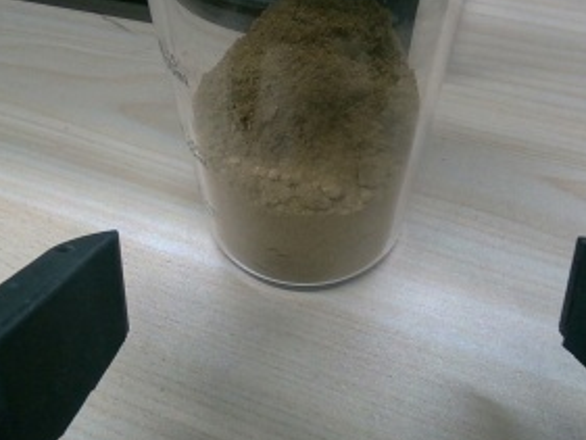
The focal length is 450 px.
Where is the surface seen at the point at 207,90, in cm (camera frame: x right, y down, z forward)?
(-1.9, -2.9, 10.3)

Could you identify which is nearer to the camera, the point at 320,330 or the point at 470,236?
the point at 320,330

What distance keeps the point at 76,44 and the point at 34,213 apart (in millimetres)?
118

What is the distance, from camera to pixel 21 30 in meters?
0.253

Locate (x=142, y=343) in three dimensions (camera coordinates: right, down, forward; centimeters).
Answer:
(-4.5, 3.7, 13.8)

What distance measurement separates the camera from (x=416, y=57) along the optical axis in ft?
0.327

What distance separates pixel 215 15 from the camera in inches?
3.47

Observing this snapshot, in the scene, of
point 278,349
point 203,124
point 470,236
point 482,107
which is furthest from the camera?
point 482,107

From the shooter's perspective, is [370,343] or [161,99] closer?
[370,343]

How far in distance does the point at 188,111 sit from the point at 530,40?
21.2 cm

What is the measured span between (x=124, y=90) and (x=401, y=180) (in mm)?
150

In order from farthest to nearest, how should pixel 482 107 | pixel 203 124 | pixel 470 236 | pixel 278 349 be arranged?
pixel 482 107 → pixel 470 236 → pixel 278 349 → pixel 203 124

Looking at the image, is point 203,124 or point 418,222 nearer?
point 203,124

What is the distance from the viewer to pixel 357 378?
130 mm

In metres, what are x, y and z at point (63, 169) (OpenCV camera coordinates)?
(-0.093, -0.020, 0.185)

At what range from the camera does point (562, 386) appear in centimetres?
12.8

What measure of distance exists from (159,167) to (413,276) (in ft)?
0.354

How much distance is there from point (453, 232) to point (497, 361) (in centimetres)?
4.8

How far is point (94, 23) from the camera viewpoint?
0.843 feet

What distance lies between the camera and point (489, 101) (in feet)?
0.683

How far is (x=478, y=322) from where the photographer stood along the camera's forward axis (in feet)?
0.462

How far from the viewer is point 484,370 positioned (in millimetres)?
131

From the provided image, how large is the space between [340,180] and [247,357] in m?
0.060
